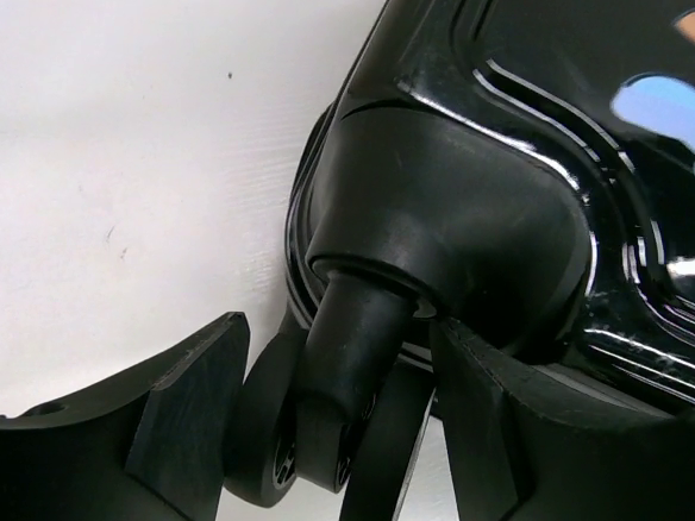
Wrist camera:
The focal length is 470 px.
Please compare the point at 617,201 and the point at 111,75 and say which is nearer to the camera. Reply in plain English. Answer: Of the two, the point at 617,201 and the point at 111,75, the one nearest the camera is the point at 617,201.
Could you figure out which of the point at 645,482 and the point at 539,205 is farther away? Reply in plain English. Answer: From the camera's viewpoint, the farther of the point at 645,482 and the point at 539,205 is the point at 539,205.
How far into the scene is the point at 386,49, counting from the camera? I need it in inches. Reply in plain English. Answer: Looking through the camera, the point at 386,49 is about 5.5 inches away.
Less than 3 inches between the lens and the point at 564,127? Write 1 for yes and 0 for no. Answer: 0
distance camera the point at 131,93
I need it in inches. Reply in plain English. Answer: The z-distance from the camera to the point at 131,93 is 13.3 inches.
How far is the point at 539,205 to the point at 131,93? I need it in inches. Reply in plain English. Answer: The point at 539,205 and the point at 131,93 sit about 12.4 inches from each other.
